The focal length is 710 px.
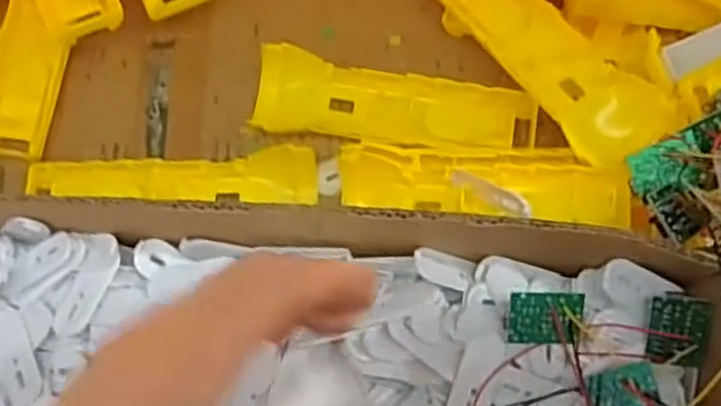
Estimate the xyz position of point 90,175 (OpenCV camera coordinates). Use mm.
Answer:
(-158, -16, 417)

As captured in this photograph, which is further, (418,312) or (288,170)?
(288,170)

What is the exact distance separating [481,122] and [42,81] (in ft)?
0.87

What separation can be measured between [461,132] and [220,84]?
0.15 metres

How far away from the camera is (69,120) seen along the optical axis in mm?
440

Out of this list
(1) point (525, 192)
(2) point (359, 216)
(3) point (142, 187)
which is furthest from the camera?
(3) point (142, 187)

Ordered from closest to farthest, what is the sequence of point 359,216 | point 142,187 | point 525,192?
point 359,216 < point 525,192 < point 142,187

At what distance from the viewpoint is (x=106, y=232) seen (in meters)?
0.37

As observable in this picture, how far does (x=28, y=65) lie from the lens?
1.415ft

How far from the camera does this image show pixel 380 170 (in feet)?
1.28

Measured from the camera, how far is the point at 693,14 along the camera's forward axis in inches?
15.67

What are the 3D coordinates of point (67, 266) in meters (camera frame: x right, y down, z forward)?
(-0.149, 0.032, 0.363)

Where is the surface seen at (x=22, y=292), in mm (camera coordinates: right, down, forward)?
(-172, 45, 364)

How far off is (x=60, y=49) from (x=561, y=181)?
300 millimetres

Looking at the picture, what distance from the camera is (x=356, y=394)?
352mm

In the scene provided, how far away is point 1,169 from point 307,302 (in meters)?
0.29

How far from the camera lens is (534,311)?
1.101 feet

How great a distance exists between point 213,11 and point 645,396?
33.8 centimetres

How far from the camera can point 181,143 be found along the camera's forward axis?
0.43 meters

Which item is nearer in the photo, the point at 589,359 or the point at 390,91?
the point at 589,359

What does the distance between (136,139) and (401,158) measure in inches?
6.53

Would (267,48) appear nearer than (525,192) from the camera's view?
No

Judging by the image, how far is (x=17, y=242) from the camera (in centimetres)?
37.5
